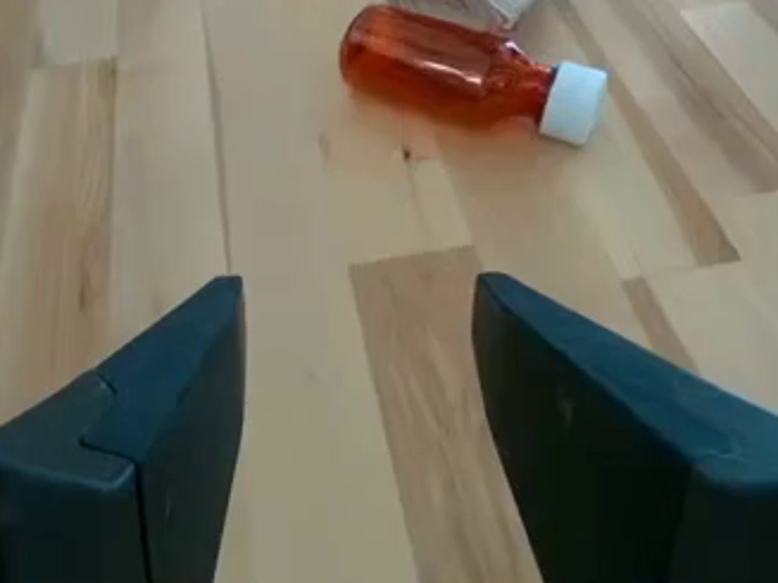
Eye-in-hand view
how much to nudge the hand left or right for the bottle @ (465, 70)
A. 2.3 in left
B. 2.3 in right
B
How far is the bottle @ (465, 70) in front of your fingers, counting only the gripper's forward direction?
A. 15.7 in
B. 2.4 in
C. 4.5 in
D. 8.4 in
D
